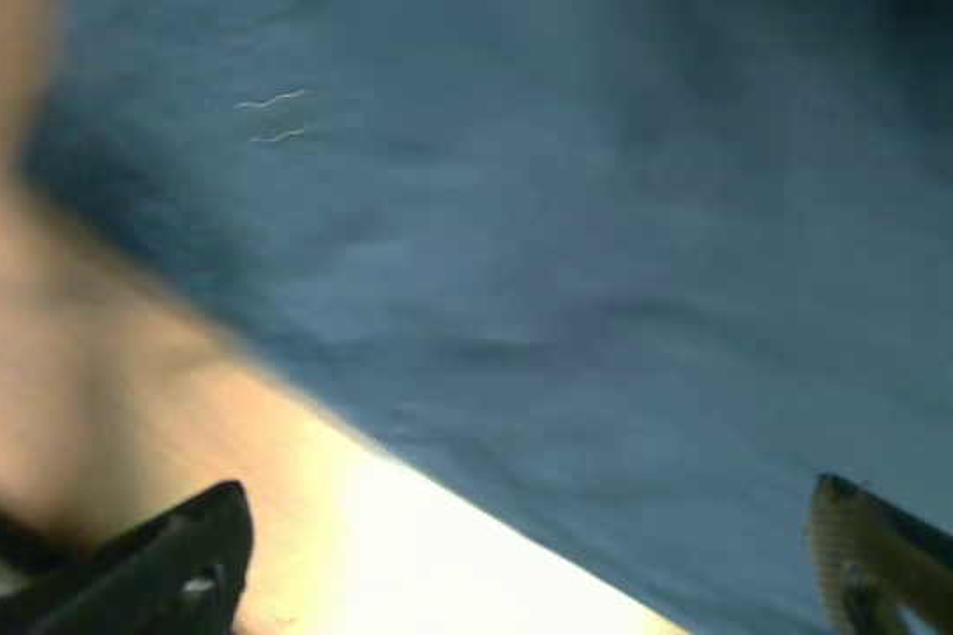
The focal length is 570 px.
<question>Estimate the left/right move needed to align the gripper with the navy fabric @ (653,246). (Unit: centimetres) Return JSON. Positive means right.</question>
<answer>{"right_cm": 4.8}</answer>
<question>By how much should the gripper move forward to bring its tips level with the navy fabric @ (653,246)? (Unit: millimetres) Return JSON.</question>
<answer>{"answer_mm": 138}</answer>
